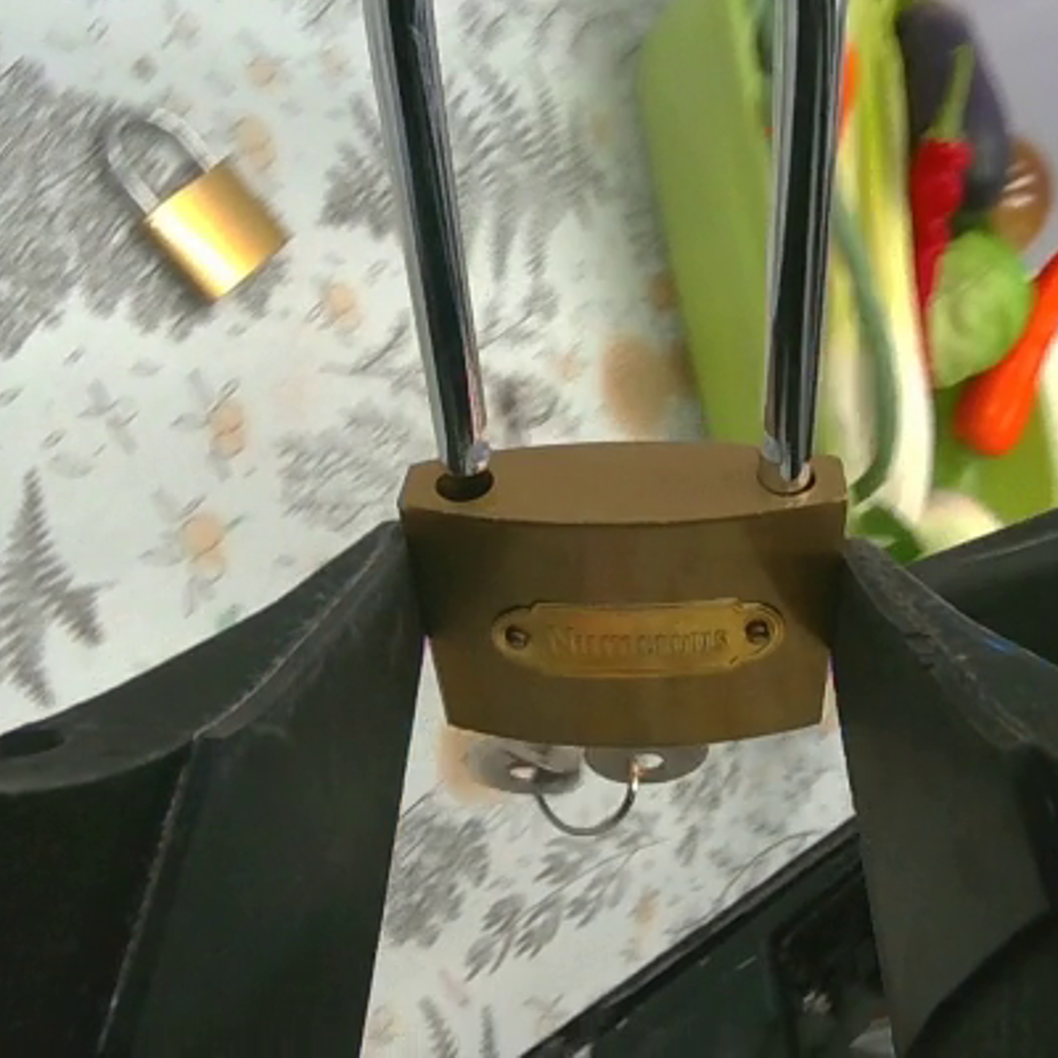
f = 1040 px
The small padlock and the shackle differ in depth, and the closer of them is the small padlock.
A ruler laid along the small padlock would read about 60 mm.
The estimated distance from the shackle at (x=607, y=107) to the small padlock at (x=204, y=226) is 232 mm.
